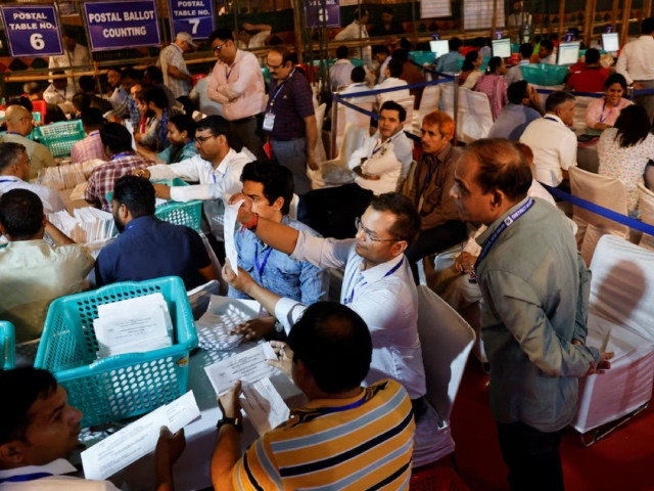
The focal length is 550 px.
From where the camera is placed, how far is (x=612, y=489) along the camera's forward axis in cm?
223

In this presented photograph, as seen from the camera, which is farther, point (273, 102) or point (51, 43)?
point (51, 43)

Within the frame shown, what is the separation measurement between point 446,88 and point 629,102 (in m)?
2.61

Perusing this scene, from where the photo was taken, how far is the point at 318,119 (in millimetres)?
5438

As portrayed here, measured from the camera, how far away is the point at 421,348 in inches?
82.6

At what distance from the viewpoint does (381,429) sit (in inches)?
50.6

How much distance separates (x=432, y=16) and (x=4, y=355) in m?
11.5

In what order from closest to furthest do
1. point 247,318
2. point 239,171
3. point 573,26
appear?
1. point 247,318
2. point 239,171
3. point 573,26

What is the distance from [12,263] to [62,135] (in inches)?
140

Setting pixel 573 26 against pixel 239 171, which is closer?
pixel 239 171

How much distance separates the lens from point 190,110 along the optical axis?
5.61m

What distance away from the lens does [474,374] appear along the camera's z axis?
9.67ft

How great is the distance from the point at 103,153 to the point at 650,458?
4.20 meters

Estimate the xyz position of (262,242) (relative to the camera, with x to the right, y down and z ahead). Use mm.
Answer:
(-285, -11, 2408)

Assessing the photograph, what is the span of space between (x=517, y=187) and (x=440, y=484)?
1.02 m

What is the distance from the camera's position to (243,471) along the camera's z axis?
125 cm

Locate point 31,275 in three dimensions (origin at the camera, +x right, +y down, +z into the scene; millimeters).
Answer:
(-1205, 123, 2234)

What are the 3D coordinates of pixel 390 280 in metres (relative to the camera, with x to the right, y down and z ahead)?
(0.22, 0.12, 1.88)

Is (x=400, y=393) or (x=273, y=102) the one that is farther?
(x=273, y=102)

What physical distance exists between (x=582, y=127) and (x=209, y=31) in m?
5.58

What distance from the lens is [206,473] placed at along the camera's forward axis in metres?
1.69

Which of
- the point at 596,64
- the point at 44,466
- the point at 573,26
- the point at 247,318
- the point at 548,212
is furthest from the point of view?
the point at 573,26

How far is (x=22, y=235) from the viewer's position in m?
2.34
